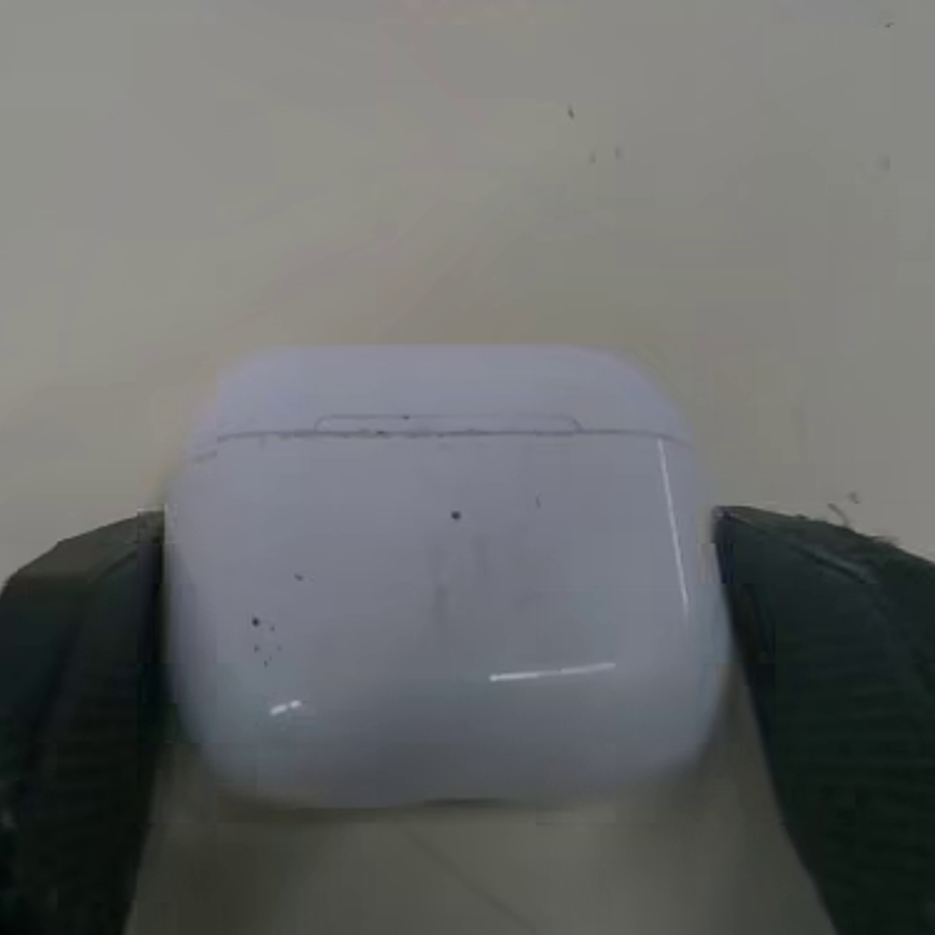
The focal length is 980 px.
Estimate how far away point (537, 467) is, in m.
0.087
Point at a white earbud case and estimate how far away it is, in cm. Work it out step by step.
Pixel: (445, 577)
Edge pixels: (169, 581), (717, 568)
Apparent size = √((717 - 169)² + (581 - 568)²) = 548 px
True size ≈ 4.9 cm
Distance from the camera = focal length · true size / apparent size = 980 · 4.9 / 548 = 8.8 cm
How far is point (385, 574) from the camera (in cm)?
8.2
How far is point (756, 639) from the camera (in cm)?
8.8
